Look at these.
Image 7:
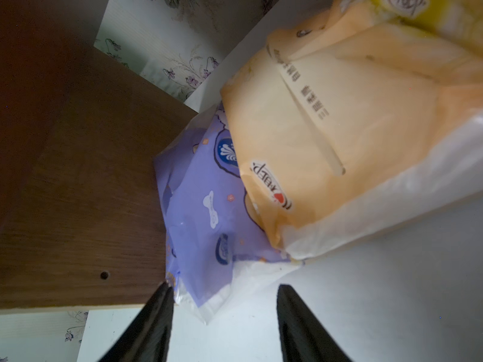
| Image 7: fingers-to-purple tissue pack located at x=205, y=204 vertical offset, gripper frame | 2.4 centimeters up |
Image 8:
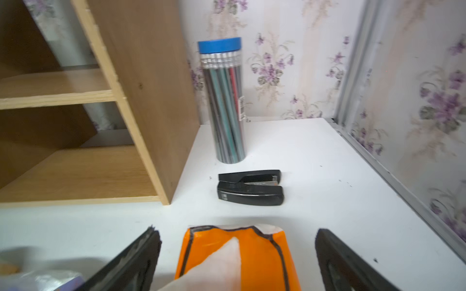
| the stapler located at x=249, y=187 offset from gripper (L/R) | 2.3 centimeters right |
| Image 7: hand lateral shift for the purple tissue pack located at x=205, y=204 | 0.9 centimeters left |
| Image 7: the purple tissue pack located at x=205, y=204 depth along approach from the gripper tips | 3.7 centimeters |
